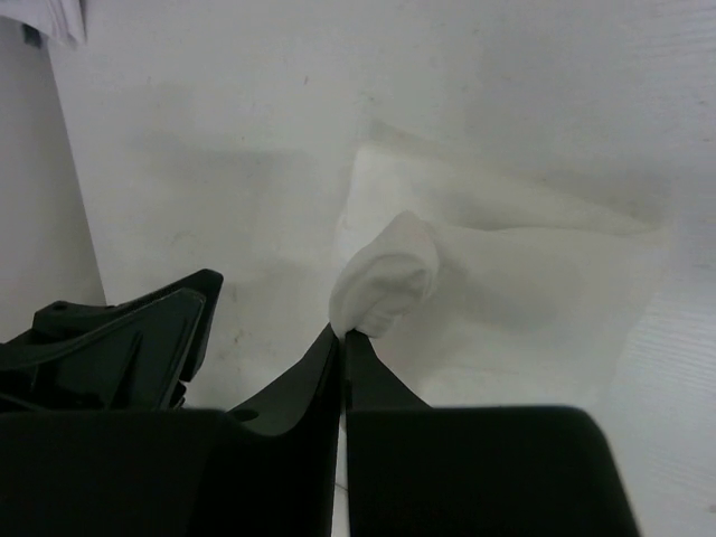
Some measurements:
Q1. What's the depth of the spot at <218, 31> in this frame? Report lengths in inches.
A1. 12.8 in

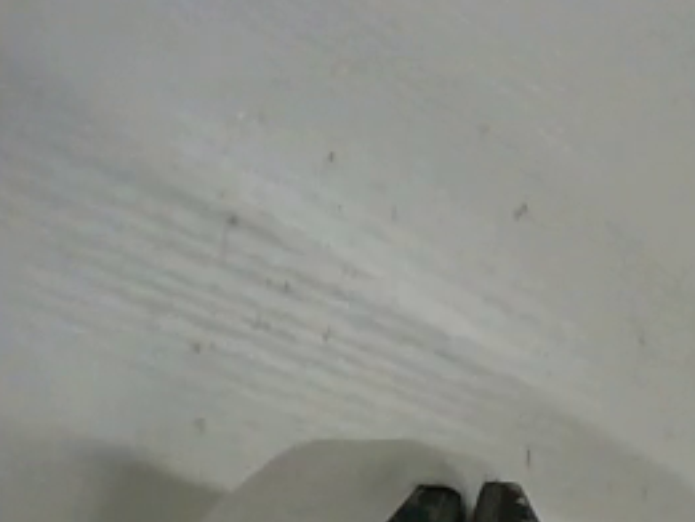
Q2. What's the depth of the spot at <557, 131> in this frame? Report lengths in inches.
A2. 11.0 in

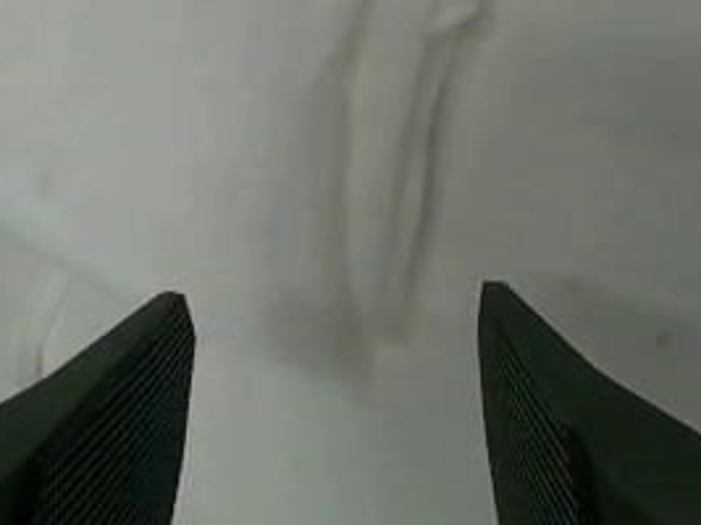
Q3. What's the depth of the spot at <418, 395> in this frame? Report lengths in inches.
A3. 7.7 in

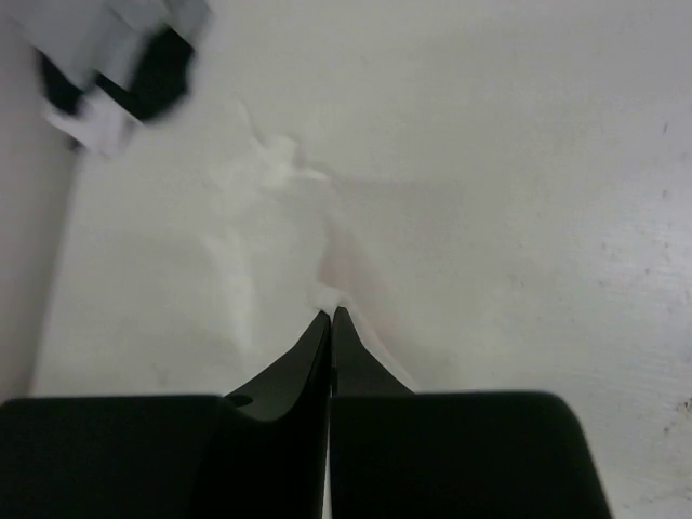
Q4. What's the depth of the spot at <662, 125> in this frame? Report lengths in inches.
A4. 9.9 in

